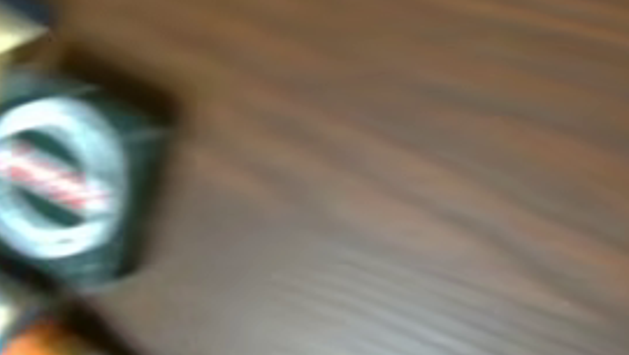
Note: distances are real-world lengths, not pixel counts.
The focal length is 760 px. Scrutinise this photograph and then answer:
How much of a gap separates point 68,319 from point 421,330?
147 mm

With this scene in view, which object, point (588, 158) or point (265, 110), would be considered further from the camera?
point (265, 110)

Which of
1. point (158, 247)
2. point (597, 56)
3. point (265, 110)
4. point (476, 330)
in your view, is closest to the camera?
point (597, 56)

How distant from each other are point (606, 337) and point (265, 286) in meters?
0.115

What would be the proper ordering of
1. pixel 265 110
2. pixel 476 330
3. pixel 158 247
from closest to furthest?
pixel 476 330
pixel 265 110
pixel 158 247

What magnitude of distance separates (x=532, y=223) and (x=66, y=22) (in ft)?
0.608

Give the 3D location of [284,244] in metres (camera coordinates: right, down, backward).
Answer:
(-0.010, 0.024, -0.262)

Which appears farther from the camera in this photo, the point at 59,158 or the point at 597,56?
the point at 59,158

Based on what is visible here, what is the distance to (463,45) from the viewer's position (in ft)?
0.757

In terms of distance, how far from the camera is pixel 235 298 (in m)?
0.271

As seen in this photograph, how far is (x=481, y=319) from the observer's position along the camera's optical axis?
236 mm

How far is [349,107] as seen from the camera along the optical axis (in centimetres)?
24.7

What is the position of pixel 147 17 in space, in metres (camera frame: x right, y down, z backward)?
(-0.059, -0.056, -0.275)

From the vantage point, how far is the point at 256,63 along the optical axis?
25.9 centimetres

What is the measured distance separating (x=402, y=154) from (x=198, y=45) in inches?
3.26

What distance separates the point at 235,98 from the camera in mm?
264

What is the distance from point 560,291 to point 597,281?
1.1 cm

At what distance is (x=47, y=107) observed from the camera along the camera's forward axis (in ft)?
0.877

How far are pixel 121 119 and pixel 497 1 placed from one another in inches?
5.13

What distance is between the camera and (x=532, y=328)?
0.230 metres

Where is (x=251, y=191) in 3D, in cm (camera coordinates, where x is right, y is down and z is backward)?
(-2.2, 0.5, -26.5)

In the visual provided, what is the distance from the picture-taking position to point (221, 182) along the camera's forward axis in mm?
269

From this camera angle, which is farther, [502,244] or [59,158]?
[59,158]
